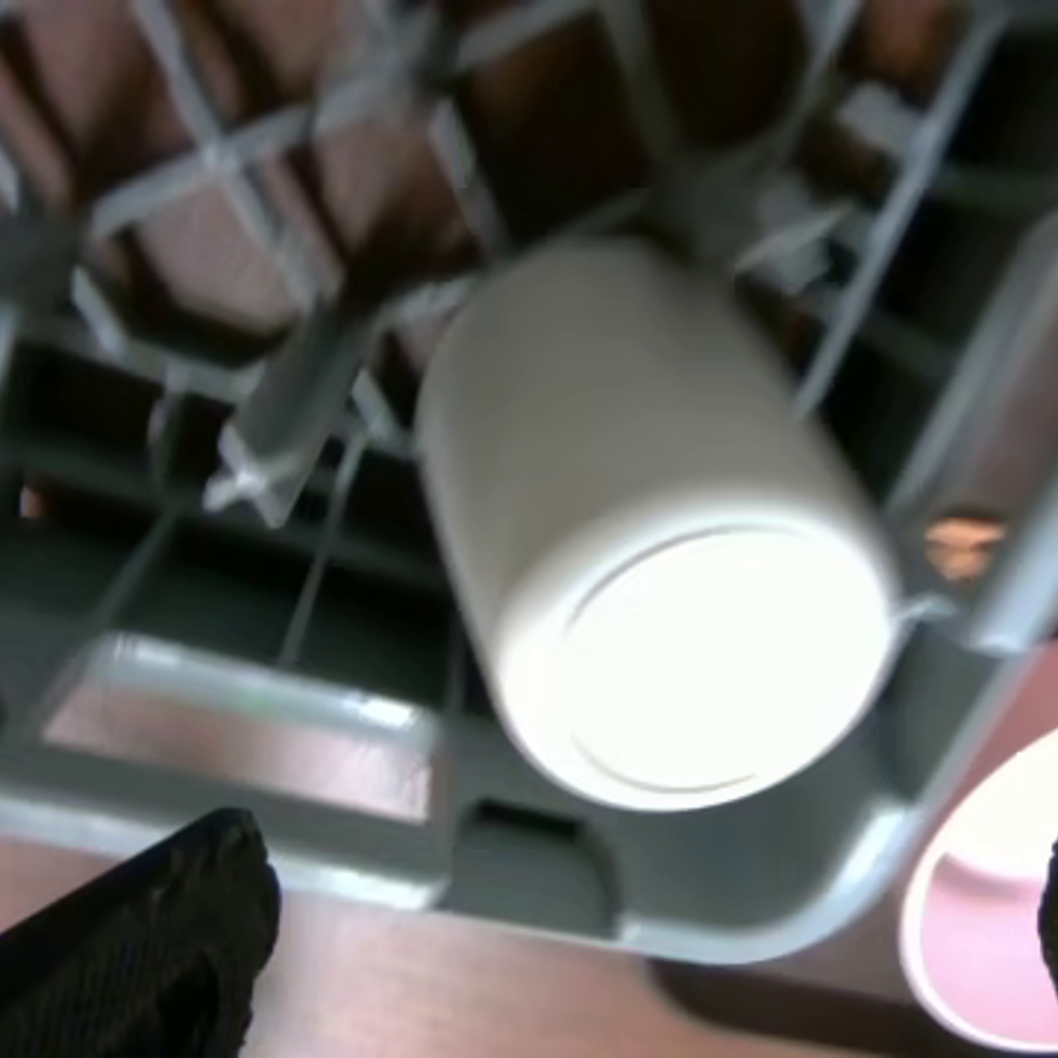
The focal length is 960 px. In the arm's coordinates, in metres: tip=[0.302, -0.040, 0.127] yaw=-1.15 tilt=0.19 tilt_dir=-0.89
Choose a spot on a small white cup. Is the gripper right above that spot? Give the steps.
Small white cup: pixel (662, 545)
Going straight down, the gripper lands at: (593, 683)
Gap right in the image ≈ 0.009 m
Gap up in the image ≈ 0.020 m
Image right, in the arm's axes = (cos(yaw), sin(yaw)) = (cos(-1.15), sin(-1.15)) = (0.408, -0.913)
Image up, in the arm's axes = (-sin(yaw), cos(yaw)) = (0.913, 0.408)
Move = gap right × image right + gap up × image up = 0.009 × (0.408, -0.913) + 0.020 × (0.913, 0.408) = (0.022, 0.000) m
Goal = tip + move = (0.302, -0.040) + (0.022, 0.000) = (0.324, -0.040) m
Length of the move = √(0.022² + 0.000²) = 0.022 m
Lined up (within 0.02 m)? 0.022 ≥ 0.02, so no
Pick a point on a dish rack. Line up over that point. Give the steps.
Dish rack: pixel (69, 545)
Going straight down, the gripper lands at: (593, 683)
Gap right in the image ≈ -0.098 m
Gap up in the image ≈ -0.012 m, after correcting for the viewing angle (in raw pixels, the point is above the landing spot)
Image right, in the arm's axes = (cos(yaw), sin(yaw)) = (cos(-1.15), sin(-1.15)) = (0.408, -0.913)
Image up, in the arm's axes = (-sin(yaw), cos(yaw)) = (0.913, 0.408)
Move = gap right × image right + gap up × image up = -0.098 × (0.408, -0.913) + (-0.012) × (0.913, 0.408) = (-0.051, 0.085) m
Goal = tip + move = (0.302, -0.040) + (-0.051, 0.085) = (0.251, 0.045) m
Length of the move = √((-0.051)² + 0.085²) = 0.099 m
Lined up before moving (within 0.02 m)? 0.099 ≥ 0.02, so no
